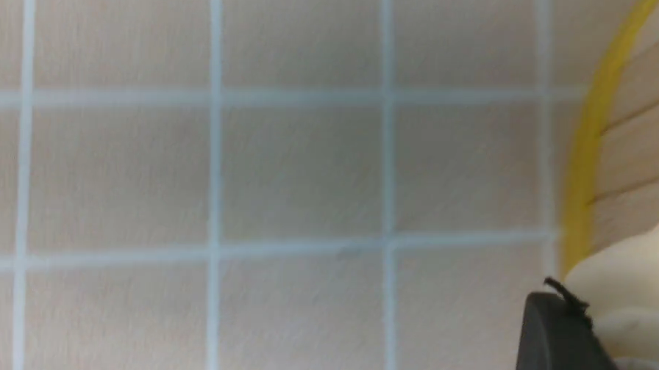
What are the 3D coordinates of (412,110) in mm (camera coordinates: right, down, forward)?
(24, -21, 189)

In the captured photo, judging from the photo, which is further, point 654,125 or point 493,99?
point 493,99

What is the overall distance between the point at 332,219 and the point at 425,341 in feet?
0.14

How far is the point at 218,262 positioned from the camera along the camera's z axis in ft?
0.59

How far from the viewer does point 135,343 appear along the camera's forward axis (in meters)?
0.17

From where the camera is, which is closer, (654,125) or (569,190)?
(654,125)

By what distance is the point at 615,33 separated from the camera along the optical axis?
199 mm

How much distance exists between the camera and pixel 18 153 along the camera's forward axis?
0.577 feet

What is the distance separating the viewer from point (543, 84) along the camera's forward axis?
195mm

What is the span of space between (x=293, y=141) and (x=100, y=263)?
0.06 meters

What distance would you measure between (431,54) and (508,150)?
36 millimetres

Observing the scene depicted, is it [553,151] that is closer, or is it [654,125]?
[654,125]

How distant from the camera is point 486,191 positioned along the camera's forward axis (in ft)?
0.62

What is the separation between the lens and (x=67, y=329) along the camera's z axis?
17.3cm

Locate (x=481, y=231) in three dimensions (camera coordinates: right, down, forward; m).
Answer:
(0.044, 0.013, 0.189)

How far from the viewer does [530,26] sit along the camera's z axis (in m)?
0.20

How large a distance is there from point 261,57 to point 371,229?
57 millimetres

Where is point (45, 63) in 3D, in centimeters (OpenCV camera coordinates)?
(-7.4, -3.2, 17.9)

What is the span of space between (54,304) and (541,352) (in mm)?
128

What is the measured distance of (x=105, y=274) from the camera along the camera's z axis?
17.6cm

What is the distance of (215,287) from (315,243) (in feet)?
0.10
